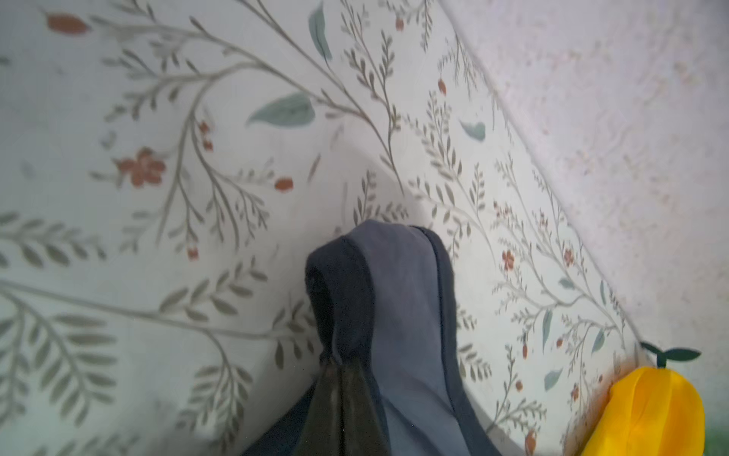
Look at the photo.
how much farther the spot at (x=581, y=234) is than the spot at (x=141, y=262): 7 in
camera depth of the spot at (x=65, y=349): 3 in
camera depth of the spot at (x=427, y=197): 6 in
the spot at (x=346, y=215) depth: 5 in
range the spot at (x=522, y=337) to the spot at (x=141, y=262): 9 in
